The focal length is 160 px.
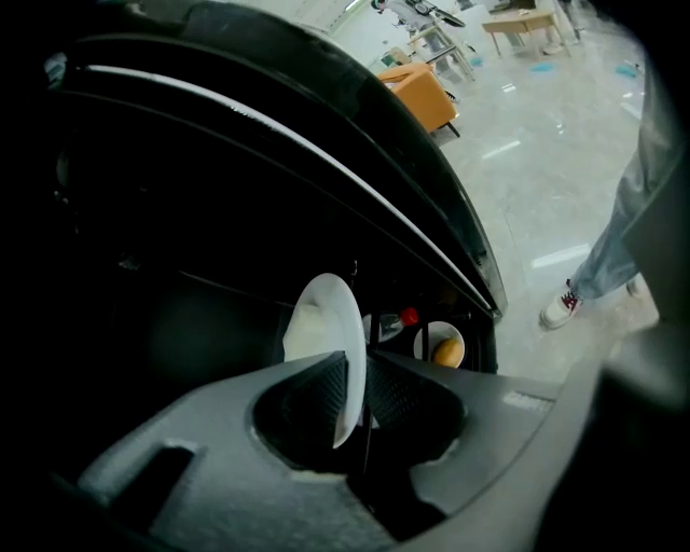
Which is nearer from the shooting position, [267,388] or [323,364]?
[267,388]

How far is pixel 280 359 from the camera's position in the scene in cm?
28.2

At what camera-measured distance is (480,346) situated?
411mm

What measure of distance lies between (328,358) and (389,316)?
249mm

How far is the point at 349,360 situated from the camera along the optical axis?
96 millimetres

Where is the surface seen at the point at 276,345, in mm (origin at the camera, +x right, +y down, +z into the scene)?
(-142, 144, 288)

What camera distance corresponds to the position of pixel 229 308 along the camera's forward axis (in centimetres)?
25.6

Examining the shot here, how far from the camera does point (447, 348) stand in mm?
369

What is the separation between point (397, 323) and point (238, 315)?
0.998ft

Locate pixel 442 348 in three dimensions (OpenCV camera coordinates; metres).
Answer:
(0.251, 0.204, 0.377)

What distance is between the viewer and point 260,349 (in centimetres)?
27.0

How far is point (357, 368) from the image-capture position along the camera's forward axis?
0.092 meters

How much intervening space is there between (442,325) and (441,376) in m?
0.407

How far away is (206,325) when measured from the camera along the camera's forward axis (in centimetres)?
22.7

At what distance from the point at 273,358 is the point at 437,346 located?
409 millimetres
